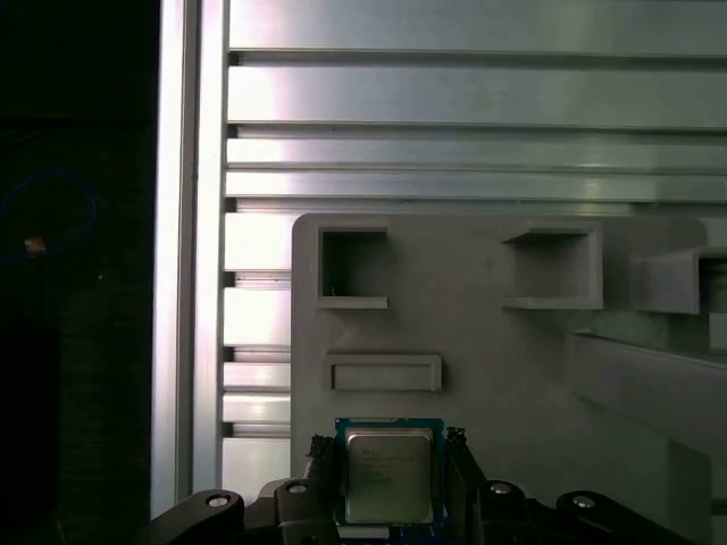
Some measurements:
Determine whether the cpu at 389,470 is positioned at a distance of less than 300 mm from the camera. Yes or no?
yes
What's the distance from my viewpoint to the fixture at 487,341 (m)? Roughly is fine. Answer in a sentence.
The distance from the camera to the fixture at 487,341 is 0.23 m.
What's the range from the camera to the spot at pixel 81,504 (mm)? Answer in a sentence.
The spot at pixel 81,504 is at a depth of 1078 mm.
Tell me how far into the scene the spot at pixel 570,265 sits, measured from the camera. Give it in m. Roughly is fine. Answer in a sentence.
The depth of the spot at pixel 570,265 is 0.21 m.
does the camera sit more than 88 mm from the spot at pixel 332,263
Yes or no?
yes
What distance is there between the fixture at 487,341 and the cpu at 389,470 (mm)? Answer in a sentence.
The distance separating the fixture at 487,341 and the cpu at 389,470 is roughly 106 mm.
